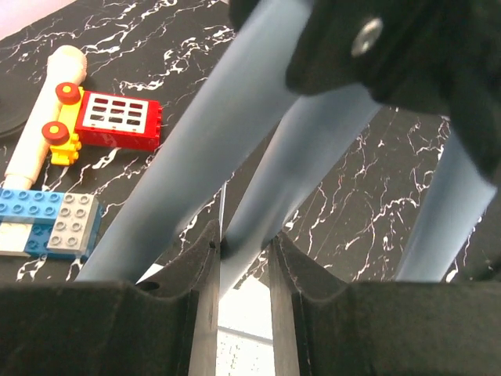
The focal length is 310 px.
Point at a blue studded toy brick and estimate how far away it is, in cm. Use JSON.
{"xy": [21, 207], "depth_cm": 32.1}
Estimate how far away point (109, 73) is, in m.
0.48
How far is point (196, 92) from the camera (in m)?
0.49
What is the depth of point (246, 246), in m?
0.12
